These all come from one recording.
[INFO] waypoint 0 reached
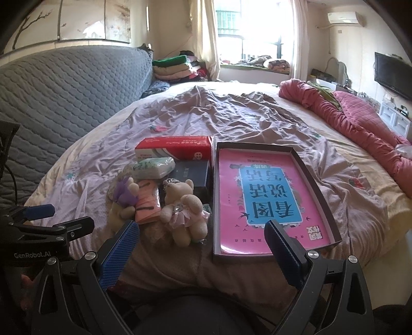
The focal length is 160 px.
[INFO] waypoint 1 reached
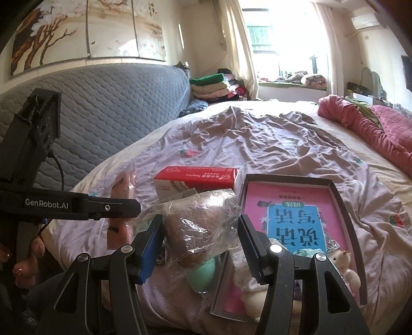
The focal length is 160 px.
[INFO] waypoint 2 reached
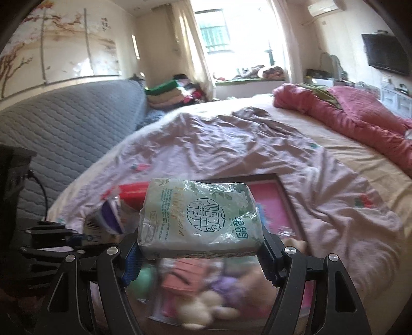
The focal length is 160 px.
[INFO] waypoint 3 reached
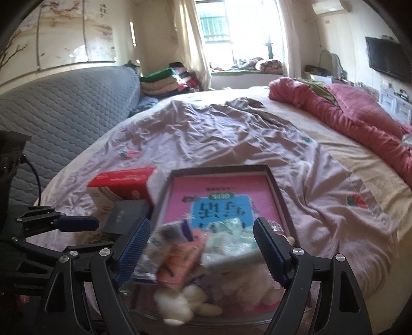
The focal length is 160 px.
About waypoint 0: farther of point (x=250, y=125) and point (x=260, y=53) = point (x=260, y=53)
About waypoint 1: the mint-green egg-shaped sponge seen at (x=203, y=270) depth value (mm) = 185
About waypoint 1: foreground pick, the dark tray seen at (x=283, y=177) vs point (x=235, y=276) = point (x=235, y=276)
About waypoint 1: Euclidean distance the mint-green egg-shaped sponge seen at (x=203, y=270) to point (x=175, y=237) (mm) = 123
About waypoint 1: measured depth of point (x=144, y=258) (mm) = 71
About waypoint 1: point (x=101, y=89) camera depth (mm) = 639
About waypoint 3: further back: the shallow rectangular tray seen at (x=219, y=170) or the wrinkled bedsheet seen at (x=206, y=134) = wrinkled bedsheet
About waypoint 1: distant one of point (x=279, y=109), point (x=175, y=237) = point (x=279, y=109)
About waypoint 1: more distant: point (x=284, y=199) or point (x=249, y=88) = point (x=249, y=88)
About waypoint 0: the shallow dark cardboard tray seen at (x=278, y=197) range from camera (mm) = 300
